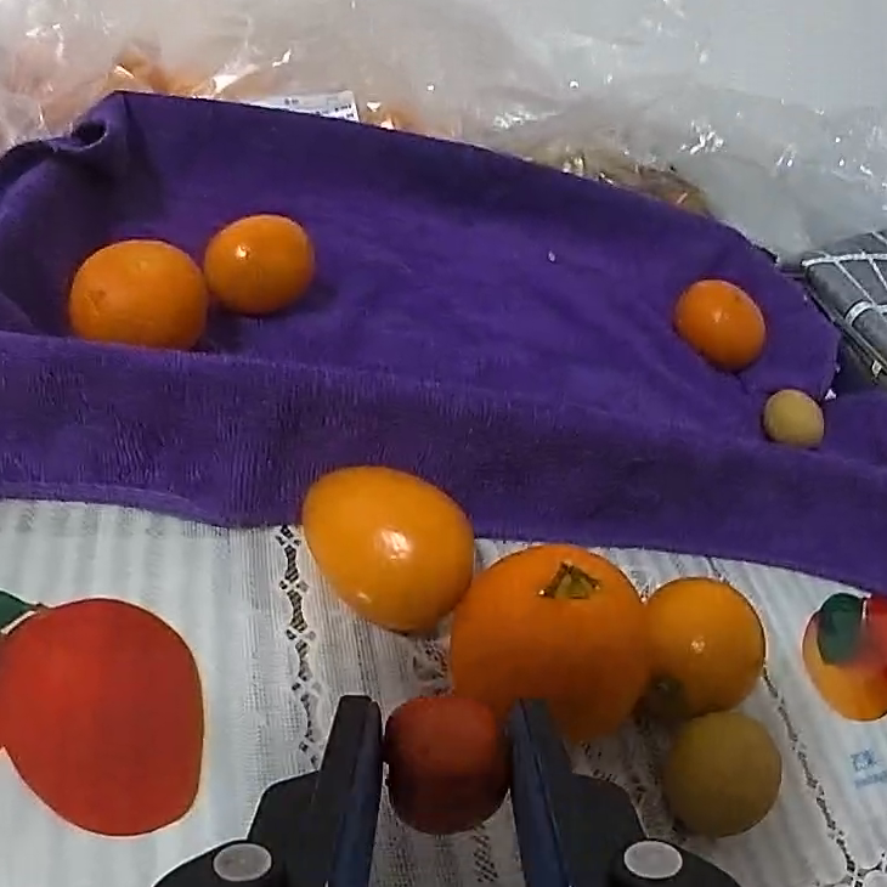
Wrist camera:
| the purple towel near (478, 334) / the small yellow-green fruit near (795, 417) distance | 12.4 cm |
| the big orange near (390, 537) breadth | 4.0 cm |
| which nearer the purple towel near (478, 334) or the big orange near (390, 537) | The big orange |
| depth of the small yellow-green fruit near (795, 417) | 26.0 cm |
